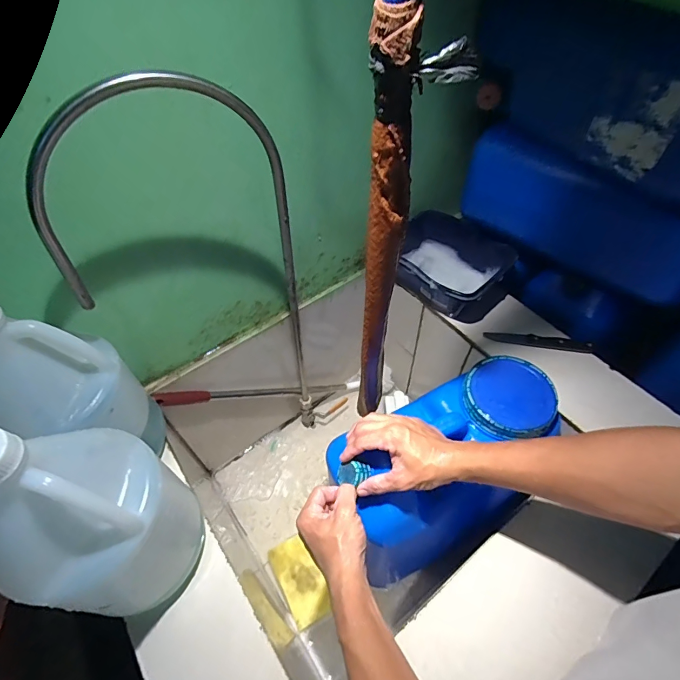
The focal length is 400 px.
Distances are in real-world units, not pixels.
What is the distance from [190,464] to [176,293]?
46.1 centimetres

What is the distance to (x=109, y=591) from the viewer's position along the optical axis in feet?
1.216

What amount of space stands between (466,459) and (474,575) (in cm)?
16.1

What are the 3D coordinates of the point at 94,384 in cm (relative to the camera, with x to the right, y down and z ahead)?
(-26.7, 4.9, 43.8)

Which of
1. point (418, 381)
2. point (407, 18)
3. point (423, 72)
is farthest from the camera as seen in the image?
point (418, 381)

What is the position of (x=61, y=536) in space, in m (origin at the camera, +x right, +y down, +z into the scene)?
(-0.221, 0.156, 0.320)

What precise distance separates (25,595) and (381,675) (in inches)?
11.54

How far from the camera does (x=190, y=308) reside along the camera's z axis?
60.4 centimetres

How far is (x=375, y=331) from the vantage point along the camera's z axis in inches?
18.51

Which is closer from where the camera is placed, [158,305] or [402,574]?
[158,305]

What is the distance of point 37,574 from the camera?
1.060 ft

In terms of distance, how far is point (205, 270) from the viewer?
57.3cm

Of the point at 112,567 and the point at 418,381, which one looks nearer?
the point at 112,567

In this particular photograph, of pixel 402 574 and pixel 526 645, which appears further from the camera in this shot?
pixel 402 574

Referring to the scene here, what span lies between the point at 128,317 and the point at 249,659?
43.2cm

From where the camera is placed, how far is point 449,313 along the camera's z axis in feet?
2.335

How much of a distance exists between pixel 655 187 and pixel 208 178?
21.80 inches

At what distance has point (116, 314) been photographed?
0.528 m

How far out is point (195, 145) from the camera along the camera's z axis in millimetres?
494

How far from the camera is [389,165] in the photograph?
0.313 m

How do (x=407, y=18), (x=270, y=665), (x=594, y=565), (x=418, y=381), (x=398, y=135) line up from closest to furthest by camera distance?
(x=407, y=18) → (x=398, y=135) → (x=270, y=665) → (x=594, y=565) → (x=418, y=381)

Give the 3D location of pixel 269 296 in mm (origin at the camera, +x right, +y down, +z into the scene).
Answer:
(-123, -76, 701)

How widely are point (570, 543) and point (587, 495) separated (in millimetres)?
197
